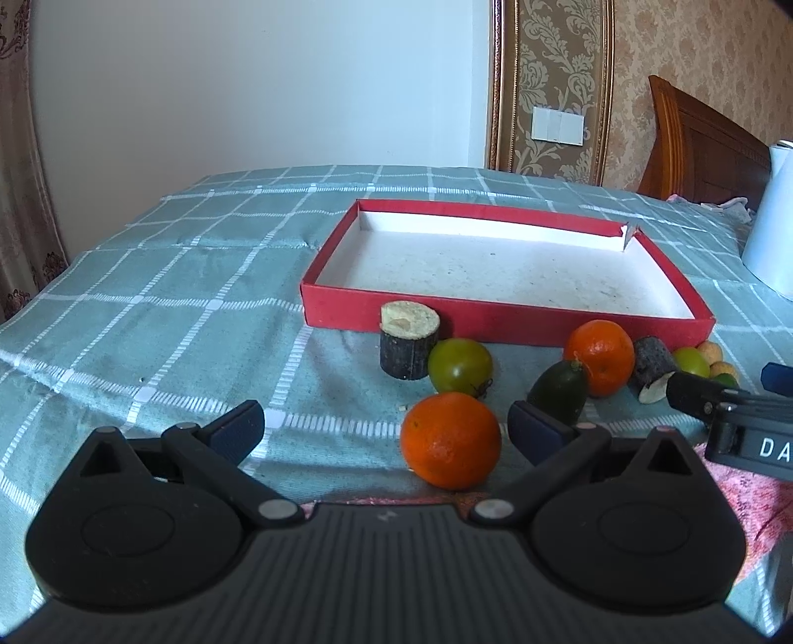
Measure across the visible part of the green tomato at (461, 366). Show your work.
True size ≈ 3.3 cm
Endpoints: (428, 362), (492, 371)
Size in the image = √((492 − 428)² + (371 − 362)²) = 65 px
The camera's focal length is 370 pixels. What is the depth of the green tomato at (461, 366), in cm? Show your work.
Depth = focal length × true size ÷ size in the image = 370 × 3.3 ÷ 65 = 18.8 cm
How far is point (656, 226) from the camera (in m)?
0.45
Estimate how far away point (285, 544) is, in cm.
5.0
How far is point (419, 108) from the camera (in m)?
0.81
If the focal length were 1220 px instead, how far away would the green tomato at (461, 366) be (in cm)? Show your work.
Depth = focal length × true size ÷ size in the image = 1220 × 3.3 ÷ 65 = 61.9 cm
